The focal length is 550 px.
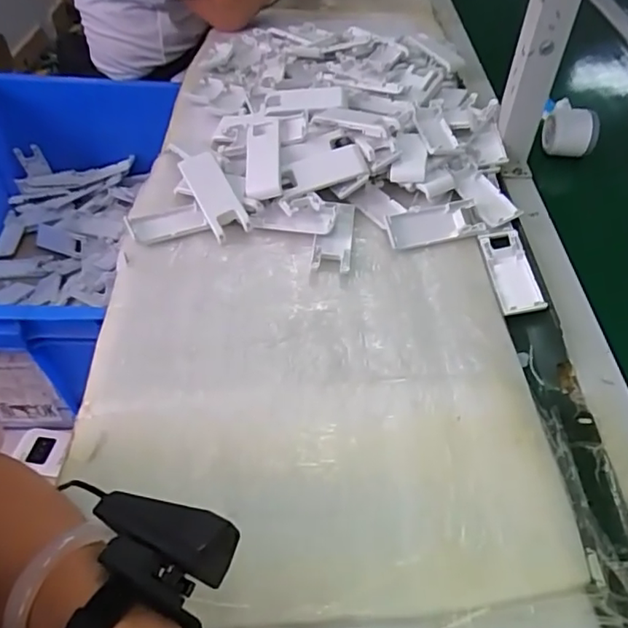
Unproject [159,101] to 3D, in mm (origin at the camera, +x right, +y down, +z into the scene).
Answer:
(-251, -346, 900)

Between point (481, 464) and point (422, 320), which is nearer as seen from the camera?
point (481, 464)

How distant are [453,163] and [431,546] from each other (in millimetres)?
429

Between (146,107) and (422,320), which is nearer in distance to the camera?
(422,320)

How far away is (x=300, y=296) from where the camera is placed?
514 millimetres

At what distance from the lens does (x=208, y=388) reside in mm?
438

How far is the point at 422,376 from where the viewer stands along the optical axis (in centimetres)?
45.0

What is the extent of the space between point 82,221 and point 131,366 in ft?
1.841

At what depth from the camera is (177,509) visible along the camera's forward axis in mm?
287

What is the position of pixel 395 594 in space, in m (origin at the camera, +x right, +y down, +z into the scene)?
(0.051, 0.174, 0.347)

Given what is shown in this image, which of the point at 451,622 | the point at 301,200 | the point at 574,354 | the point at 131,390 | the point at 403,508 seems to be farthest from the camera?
the point at 301,200

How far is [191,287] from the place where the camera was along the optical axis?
20.40 inches

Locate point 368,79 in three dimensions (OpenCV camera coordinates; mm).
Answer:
(74, -319, 738)

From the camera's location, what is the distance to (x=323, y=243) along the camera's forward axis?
1.802ft

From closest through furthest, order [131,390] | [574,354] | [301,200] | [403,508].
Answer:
[403,508] → [131,390] → [574,354] → [301,200]

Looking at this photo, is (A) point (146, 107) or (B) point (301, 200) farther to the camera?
(A) point (146, 107)

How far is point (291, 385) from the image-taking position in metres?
0.444

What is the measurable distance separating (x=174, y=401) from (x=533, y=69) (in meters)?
0.522

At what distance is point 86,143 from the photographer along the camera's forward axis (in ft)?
3.108

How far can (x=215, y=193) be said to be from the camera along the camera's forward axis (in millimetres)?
571

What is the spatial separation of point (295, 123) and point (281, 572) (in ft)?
1.477

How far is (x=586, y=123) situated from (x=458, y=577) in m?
0.571

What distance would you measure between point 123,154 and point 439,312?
27.08 inches
